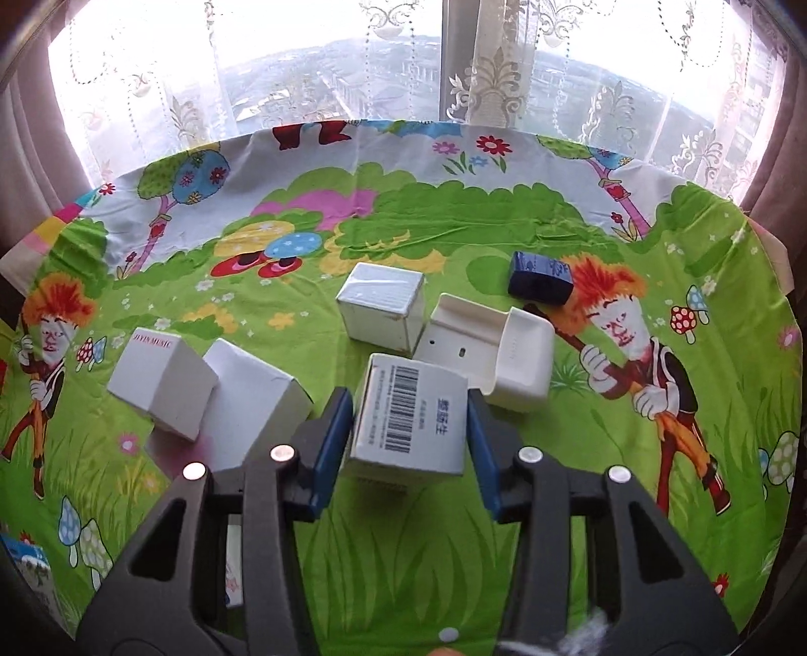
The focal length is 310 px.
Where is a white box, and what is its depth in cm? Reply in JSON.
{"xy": [382, 306], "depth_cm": 16.8}
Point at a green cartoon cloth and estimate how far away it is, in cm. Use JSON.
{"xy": [236, 240], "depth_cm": 27.9}
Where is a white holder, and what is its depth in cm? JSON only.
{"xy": [503, 351], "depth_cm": 16.8}
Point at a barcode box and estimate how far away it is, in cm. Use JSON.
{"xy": [407, 438], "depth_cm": 9.8}
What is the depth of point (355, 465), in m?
0.098
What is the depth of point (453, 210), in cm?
29.2
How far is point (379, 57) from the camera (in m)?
0.311
